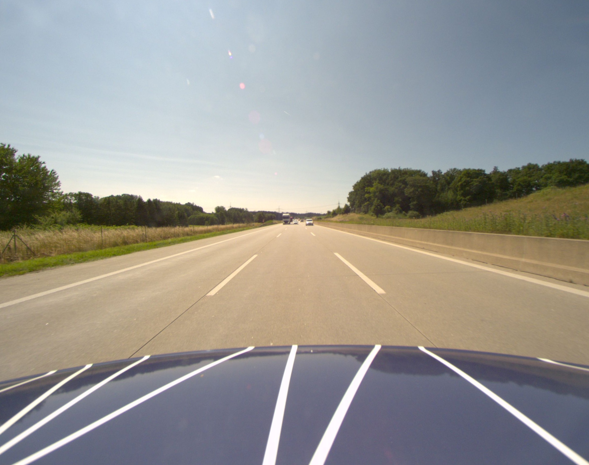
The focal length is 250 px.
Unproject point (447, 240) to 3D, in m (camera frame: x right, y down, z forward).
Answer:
(6.11, 0.31, 9.82)

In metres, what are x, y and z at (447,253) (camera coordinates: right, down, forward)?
(5.99, 0.79, 9.65)

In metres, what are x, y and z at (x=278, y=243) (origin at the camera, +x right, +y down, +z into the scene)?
(-1.14, 0.74, 17.36)

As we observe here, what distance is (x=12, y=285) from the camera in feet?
23.9

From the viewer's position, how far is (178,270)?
28.4 ft

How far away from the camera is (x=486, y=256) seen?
7767mm

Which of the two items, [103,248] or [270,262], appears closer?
[270,262]

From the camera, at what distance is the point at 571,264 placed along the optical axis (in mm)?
5364

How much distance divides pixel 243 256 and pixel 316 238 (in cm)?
1027

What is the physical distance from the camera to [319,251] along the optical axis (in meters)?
12.4

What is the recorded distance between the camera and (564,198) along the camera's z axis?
113 ft

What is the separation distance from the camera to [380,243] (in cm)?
1521

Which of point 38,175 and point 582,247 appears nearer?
point 582,247

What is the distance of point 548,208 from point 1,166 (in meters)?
78.1

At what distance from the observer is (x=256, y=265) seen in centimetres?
925

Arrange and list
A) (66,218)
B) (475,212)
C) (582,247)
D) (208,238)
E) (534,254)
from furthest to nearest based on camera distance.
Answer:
(475,212), (66,218), (208,238), (534,254), (582,247)

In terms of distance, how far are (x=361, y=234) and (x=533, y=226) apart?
15099 millimetres

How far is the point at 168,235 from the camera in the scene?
25365 millimetres

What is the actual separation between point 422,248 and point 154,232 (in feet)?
82.3

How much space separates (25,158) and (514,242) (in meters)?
58.5

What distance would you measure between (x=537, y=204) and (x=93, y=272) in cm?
5299

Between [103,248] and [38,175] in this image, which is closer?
[103,248]

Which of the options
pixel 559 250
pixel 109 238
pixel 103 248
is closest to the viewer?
pixel 559 250
